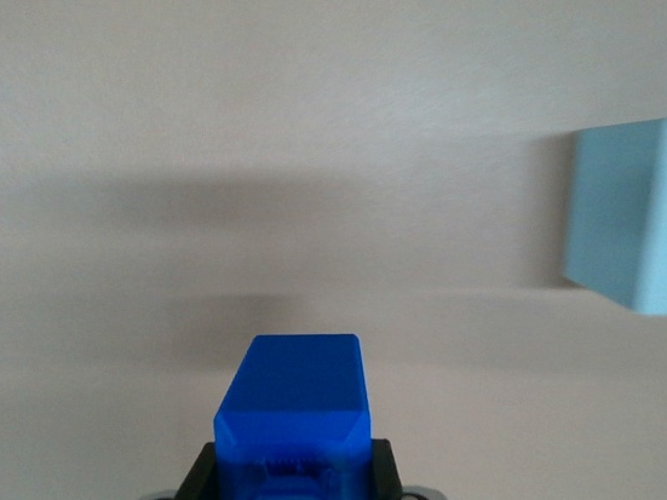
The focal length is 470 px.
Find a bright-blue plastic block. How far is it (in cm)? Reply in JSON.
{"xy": [293, 444], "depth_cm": 13.3}
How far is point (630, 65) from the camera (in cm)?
26.8
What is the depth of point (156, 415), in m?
0.33
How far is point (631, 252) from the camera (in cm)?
22.6
